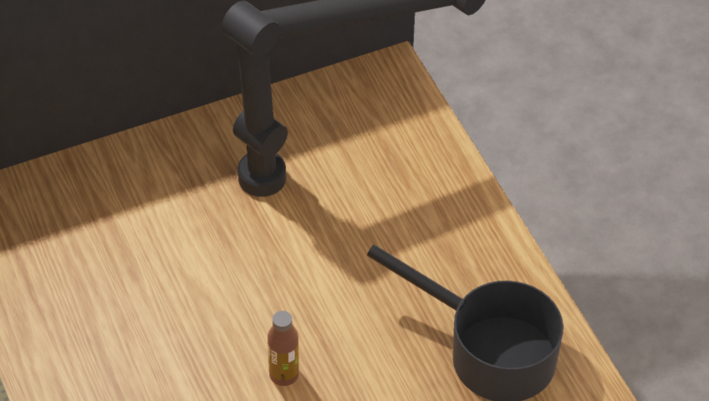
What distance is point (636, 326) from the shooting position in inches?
160.81

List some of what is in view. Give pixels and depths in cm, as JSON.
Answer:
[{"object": "bottle", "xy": [283, 350], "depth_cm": 304.8}]

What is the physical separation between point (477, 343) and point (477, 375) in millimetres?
107

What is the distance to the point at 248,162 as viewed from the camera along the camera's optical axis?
3.34 metres

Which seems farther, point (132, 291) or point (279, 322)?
point (132, 291)

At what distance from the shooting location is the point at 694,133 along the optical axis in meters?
4.42

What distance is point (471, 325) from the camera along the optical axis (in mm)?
3192

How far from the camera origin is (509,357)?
3.16 metres

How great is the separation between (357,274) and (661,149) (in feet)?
4.38

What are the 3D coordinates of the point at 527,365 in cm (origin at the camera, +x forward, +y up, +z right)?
(314.7, -26.1, 27.5)

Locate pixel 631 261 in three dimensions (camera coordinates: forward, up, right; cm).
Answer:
(419.0, -13.0, 58.4)

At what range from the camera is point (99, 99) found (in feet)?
11.07

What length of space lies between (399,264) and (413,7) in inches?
16.24

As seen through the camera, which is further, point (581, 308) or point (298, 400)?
point (581, 308)

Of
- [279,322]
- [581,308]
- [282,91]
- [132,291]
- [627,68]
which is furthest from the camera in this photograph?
[627,68]

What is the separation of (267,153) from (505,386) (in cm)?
56.5

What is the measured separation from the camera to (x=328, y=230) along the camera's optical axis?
3.32 metres

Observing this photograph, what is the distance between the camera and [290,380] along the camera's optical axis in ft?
10.22
